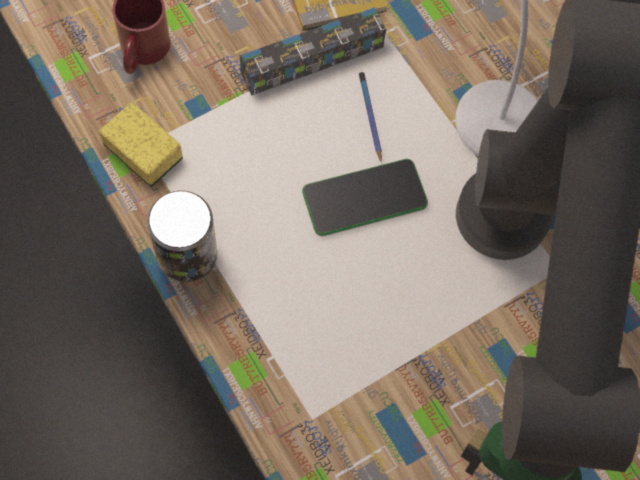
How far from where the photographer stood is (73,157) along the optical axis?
2.240 m

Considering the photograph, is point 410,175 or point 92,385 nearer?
point 410,175

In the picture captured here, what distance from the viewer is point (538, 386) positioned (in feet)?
2.902

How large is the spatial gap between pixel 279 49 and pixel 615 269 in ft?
2.132

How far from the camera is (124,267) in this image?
2.155m

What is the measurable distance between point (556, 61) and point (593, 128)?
0.068 m

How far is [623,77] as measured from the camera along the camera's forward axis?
0.822m

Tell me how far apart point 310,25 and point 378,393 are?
0.503 meters

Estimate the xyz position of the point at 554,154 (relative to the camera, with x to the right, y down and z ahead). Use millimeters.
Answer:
(222, -81, 1031)

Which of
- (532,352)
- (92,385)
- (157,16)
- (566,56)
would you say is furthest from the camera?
(92,385)

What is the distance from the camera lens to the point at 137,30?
1345mm

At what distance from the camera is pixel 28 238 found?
217.0 centimetres

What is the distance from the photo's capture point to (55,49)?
1.422 m

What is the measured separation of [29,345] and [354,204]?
0.985 meters

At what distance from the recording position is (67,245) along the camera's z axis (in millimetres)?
2168

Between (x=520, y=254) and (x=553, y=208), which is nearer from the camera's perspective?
(x=553, y=208)

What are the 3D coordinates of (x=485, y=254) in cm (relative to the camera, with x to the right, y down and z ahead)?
(20.2, 1.8, 133.0)
